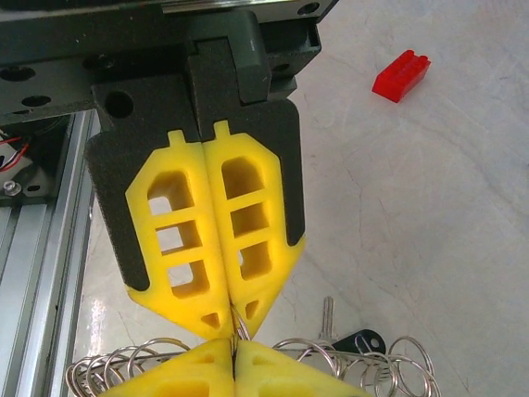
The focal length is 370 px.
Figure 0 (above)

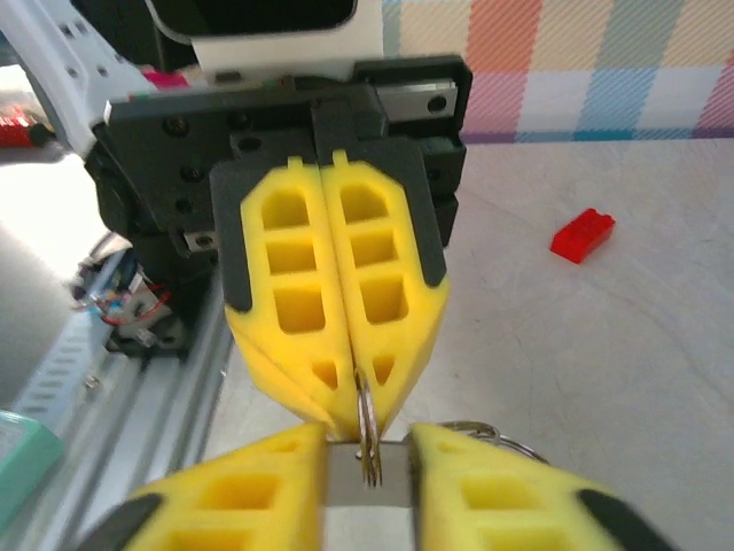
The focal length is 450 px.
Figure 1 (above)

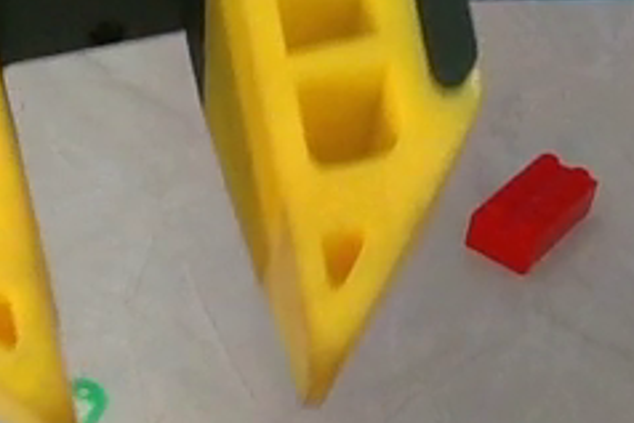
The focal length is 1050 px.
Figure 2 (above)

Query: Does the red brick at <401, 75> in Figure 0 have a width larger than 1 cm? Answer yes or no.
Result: Yes.
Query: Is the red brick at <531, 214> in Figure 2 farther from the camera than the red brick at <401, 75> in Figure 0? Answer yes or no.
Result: Yes.
